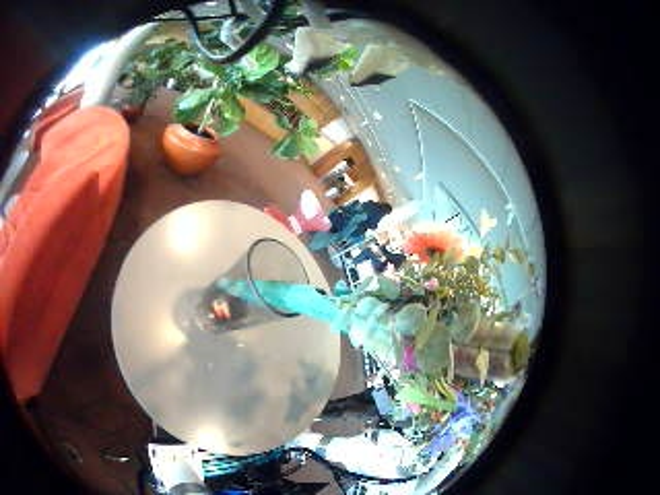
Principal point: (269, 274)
[request] camera to the surface at (139, 310) longer than camera to the surface at (392, 174)?
Options: No | Yes
[reply] No
[request] What's the distance from my viewpoint to the surface at (145, 300)?
Options: 53 cm | 27 cm
[reply] 27 cm
[request] Estimate depth: the surface at (392, 163).
Options: 164 cm | 343 cm | 716 cm | 1498 cm
[reply] 343 cm
[request] I'd like the distance from the camera to the surface at (333, 145).
Options: 276 cm | 493 cm
[reply] 493 cm
[request] The surface at (384, 196) and the surface at (258, 351): which one is nearer to the camera?
Options: the surface at (384, 196) | the surface at (258, 351)
[reply] the surface at (258, 351)
